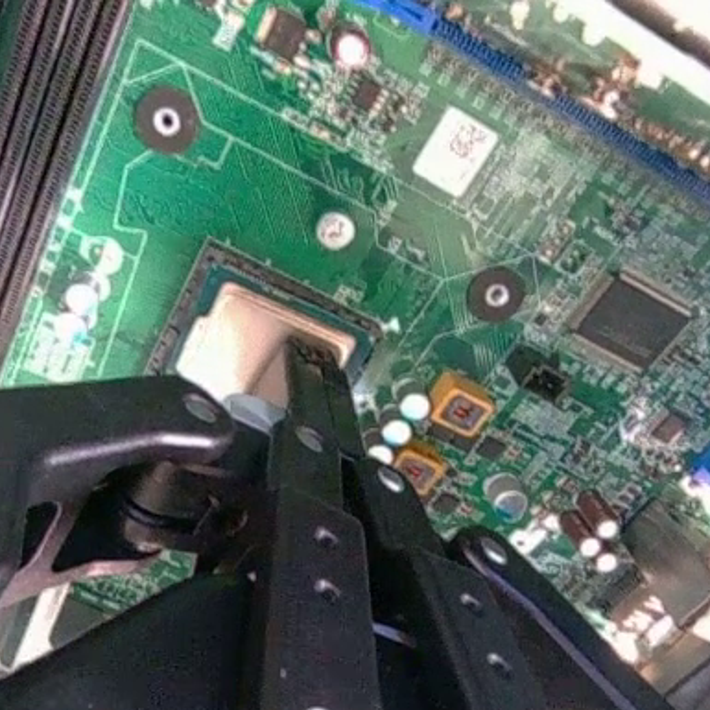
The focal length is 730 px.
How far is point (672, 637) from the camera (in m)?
0.188
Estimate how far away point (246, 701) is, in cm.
6.8
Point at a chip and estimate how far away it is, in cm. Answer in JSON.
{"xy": [629, 321], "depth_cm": 15.6}
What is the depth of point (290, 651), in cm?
7.1
